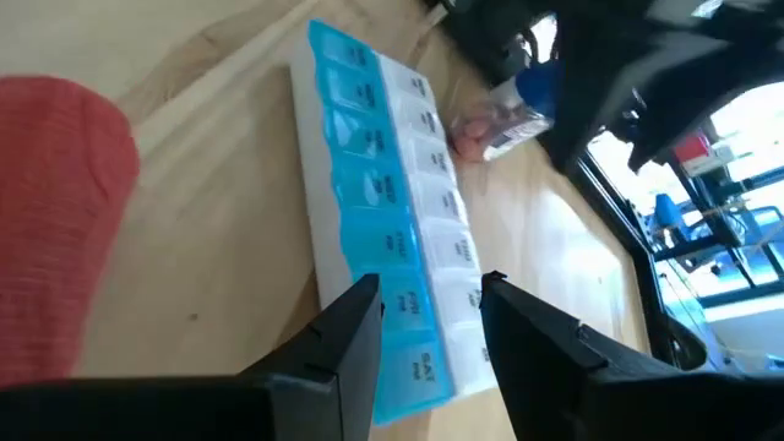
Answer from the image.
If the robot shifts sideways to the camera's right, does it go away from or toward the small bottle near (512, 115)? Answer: toward
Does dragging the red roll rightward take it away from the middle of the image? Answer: no
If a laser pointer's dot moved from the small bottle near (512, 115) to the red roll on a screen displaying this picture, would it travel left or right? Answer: left
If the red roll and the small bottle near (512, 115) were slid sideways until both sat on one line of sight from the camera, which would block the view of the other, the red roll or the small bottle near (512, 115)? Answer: the red roll
